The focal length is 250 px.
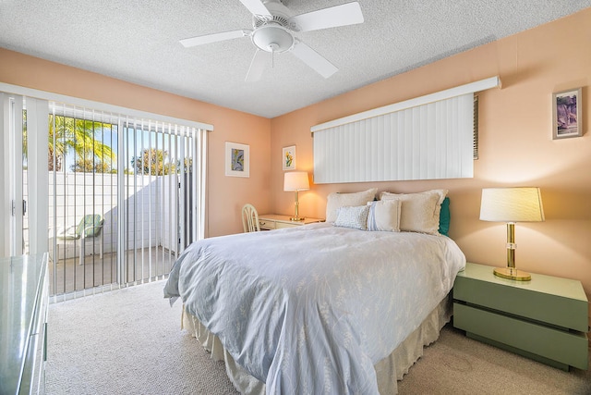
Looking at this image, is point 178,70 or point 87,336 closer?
point 87,336

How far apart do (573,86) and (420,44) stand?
1206mm

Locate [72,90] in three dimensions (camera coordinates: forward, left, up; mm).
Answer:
(2738, 2395, 1150)

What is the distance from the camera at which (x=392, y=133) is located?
2.97 m

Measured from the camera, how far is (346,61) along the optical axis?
2.65 meters

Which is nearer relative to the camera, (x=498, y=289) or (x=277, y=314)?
(x=277, y=314)

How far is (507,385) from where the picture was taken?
4.98 feet

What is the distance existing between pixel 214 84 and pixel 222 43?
0.94m

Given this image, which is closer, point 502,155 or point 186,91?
point 502,155

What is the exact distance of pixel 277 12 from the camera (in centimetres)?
159

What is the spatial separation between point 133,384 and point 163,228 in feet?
7.24

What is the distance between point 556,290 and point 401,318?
1.20m

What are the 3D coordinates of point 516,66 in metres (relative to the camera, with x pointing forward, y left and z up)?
(2.23, -1.93, 1.15)

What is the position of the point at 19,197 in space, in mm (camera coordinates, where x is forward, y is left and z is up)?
(2502, 2705, 0)

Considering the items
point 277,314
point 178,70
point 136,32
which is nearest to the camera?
point 277,314

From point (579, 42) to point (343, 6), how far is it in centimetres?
198

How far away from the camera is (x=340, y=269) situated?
1.28 meters

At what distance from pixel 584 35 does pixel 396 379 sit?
283 centimetres

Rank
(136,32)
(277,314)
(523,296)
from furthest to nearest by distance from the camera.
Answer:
(136,32) → (523,296) → (277,314)

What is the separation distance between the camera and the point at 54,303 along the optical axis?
2.66 m

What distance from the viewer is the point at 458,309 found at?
204cm

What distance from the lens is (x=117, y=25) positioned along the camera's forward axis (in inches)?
80.8

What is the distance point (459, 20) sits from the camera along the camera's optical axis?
6.68 feet
